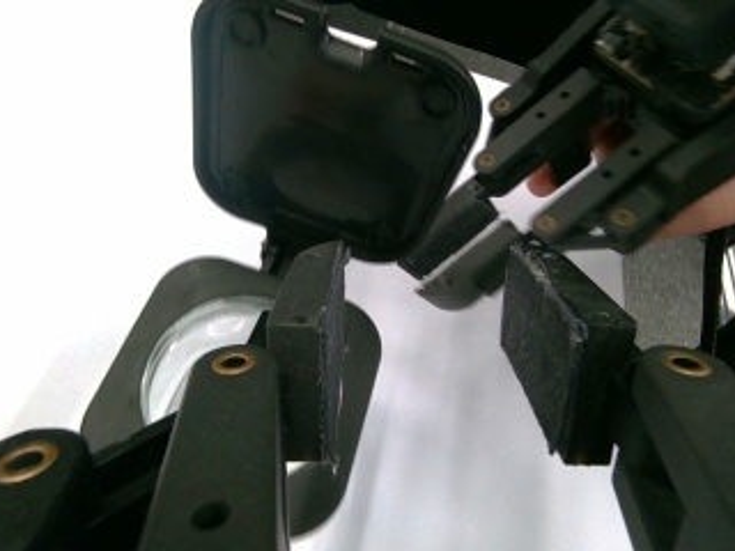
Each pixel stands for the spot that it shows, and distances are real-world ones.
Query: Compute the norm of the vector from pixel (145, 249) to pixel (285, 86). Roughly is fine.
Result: About 16 centimeters, straight-line.
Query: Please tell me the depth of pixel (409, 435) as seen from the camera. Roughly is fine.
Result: Pixel (409, 435) sits about 23 centimeters away.
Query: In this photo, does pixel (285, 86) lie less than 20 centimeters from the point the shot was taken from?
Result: Yes
